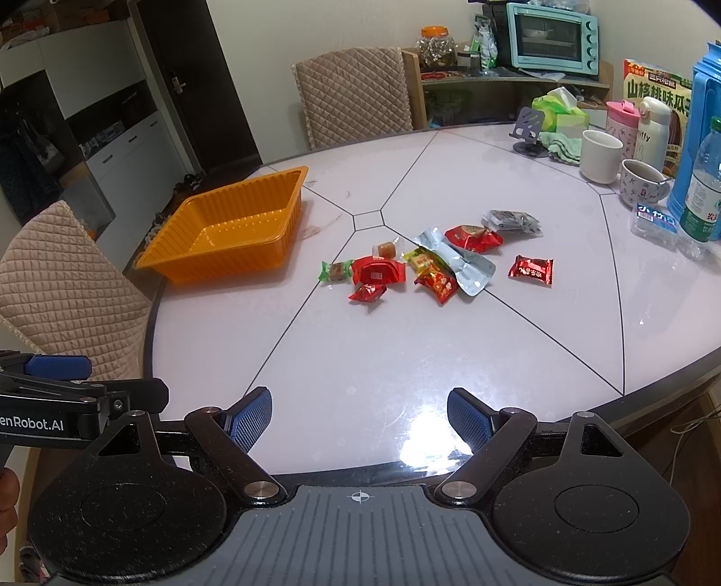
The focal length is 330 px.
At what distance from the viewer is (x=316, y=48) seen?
1.152m

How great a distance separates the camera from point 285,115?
1400 mm

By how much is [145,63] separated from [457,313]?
349.6cm

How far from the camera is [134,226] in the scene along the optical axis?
210.6cm

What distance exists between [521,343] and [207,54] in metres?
3.343

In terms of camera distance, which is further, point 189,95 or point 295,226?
point 189,95

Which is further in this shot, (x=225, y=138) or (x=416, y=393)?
(x=225, y=138)

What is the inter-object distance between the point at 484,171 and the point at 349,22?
113.9cm

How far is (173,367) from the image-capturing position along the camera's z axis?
39.6 centimetres

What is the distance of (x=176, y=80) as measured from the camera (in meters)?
2.288

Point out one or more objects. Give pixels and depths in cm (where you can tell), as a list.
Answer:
- teal oven [552,38]
- red-and-yellow packet [435,281]: 37.8 cm
- large red packet [377,270]: 40.4 cm

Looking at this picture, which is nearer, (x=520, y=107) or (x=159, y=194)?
(x=520, y=107)

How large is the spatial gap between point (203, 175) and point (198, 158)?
206mm

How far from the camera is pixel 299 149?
1.549 metres

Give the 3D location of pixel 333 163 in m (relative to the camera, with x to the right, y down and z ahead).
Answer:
(-0.058, -0.329, 0.698)

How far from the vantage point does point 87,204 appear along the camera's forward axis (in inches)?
67.17

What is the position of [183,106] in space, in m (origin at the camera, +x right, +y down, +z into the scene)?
(-1.703, -1.987, 2.487)

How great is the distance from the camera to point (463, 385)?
309 mm
